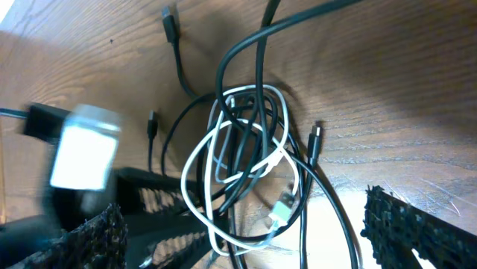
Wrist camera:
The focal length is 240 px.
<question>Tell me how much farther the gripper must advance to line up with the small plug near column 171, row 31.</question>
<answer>23.1 cm</answer>
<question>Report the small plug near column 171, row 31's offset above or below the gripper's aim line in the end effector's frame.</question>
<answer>6.3 cm up</answer>
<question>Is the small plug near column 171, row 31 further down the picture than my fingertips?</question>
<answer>no</answer>
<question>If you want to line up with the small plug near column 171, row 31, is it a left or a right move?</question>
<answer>left</answer>
